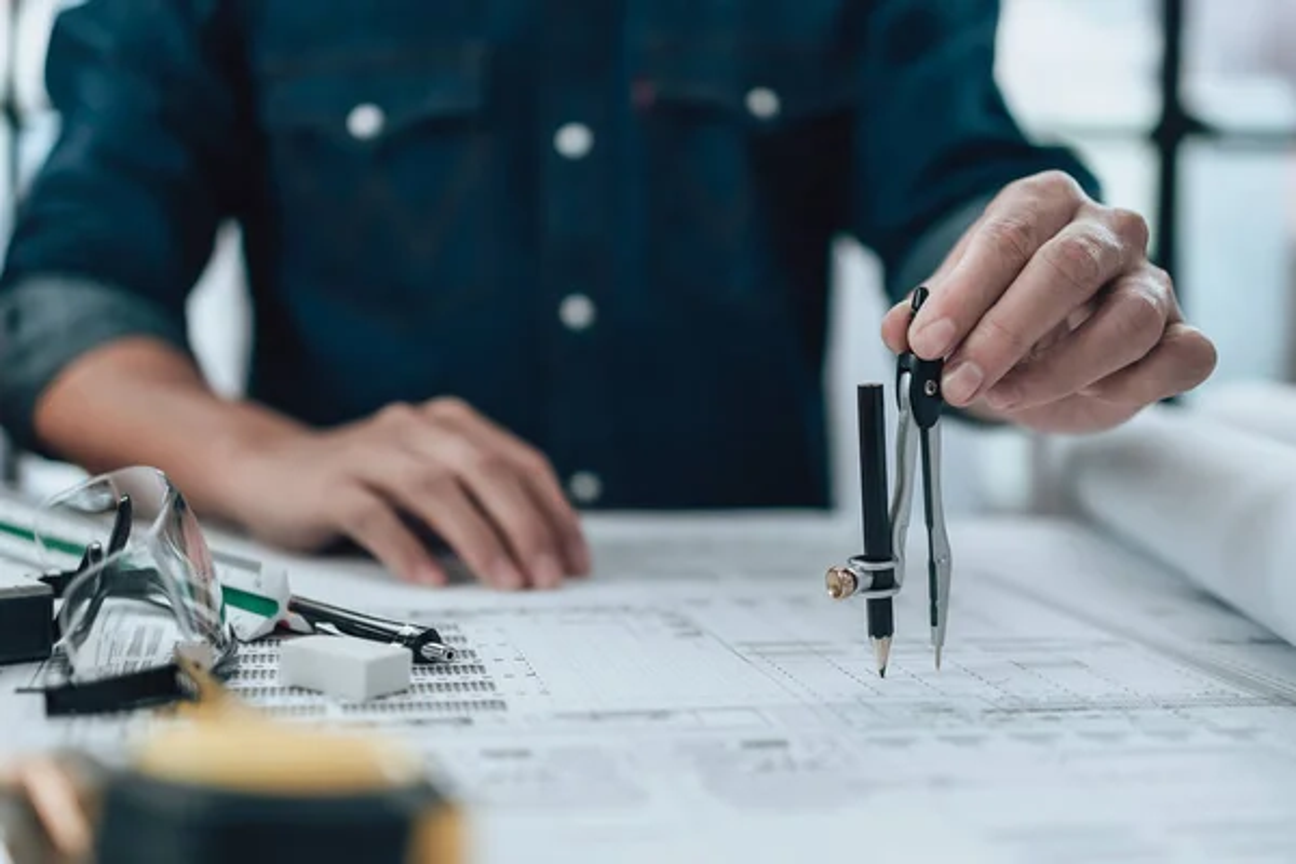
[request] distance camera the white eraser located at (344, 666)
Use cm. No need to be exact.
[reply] 69
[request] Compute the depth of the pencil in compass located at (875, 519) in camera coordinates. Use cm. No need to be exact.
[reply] 72
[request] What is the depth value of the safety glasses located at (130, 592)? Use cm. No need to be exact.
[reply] 71
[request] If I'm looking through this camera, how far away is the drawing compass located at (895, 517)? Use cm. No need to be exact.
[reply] 73
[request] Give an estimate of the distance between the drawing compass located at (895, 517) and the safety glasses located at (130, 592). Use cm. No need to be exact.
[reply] 25
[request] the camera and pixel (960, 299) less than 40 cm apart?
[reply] no
